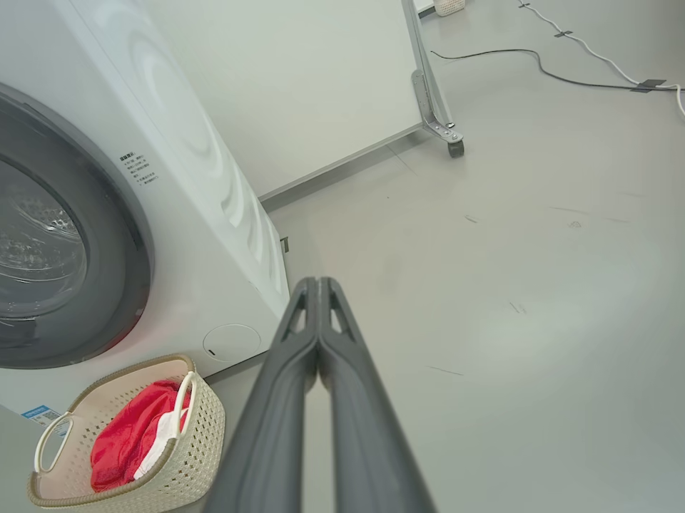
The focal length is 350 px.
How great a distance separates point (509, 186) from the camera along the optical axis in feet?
3.104

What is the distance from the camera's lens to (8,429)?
89.9 centimetres

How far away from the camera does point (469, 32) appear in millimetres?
2243

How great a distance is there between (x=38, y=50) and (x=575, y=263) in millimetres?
891

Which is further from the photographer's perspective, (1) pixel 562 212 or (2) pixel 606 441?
(1) pixel 562 212

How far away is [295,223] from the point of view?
122.1 cm

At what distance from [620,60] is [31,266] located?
1.731m

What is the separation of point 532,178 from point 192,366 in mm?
910

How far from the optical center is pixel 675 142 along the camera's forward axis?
0.843m

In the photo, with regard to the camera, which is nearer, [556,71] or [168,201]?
[168,201]

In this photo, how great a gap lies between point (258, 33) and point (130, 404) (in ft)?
3.281

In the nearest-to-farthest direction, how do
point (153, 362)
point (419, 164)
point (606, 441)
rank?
point (606, 441) → point (153, 362) → point (419, 164)

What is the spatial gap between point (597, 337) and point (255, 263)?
609 mm

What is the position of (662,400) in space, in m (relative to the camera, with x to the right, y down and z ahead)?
(0.421, 0.189, 0.473)

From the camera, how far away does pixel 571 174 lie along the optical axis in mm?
891

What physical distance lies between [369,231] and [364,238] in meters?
0.033

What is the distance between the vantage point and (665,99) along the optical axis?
0.987m

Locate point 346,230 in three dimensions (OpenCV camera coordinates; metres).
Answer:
(0.007, -0.077, 1.066)

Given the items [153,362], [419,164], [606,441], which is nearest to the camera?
[606,441]

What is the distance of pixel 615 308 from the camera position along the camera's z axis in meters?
0.596

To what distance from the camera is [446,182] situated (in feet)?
3.507

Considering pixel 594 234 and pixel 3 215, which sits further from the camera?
pixel 594 234

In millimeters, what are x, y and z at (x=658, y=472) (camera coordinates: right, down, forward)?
(377, 256, 415)
